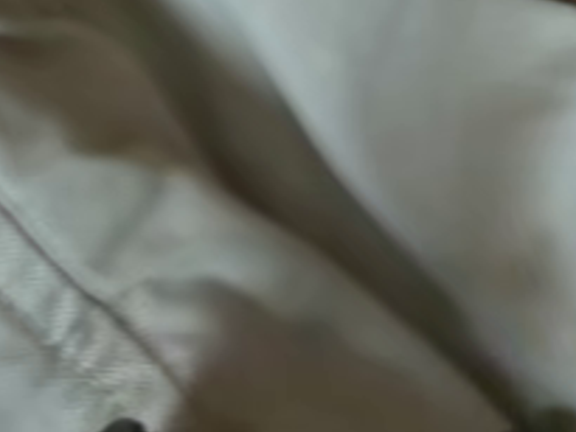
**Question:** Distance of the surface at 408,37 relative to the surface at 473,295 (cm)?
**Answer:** 3.8 cm

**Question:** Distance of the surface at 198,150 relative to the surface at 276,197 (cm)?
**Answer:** 1.3 cm

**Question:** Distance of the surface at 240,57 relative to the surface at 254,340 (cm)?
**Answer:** 4.5 cm

